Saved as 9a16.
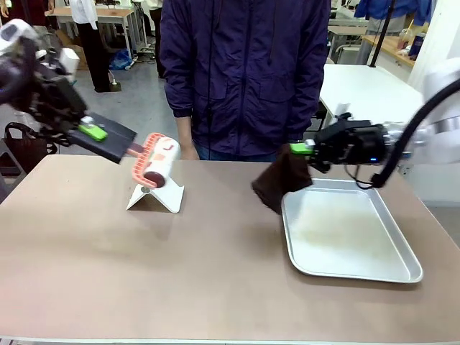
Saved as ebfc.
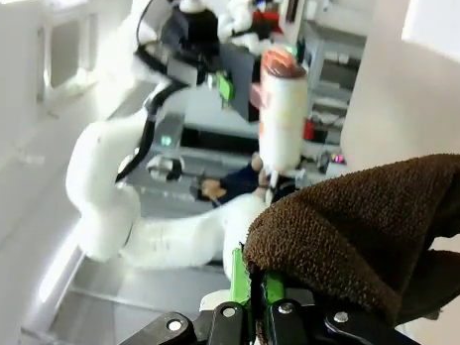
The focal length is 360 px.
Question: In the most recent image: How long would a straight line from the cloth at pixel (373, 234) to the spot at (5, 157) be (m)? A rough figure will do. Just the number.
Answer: 2.5

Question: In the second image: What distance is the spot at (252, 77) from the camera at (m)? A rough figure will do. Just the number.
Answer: 0.4

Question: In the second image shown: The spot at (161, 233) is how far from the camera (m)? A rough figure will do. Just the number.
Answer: 0.8

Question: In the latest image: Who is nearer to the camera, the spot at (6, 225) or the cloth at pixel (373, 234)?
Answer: cloth at pixel (373, 234)

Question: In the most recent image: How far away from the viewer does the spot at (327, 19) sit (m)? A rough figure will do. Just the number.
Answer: 2.9

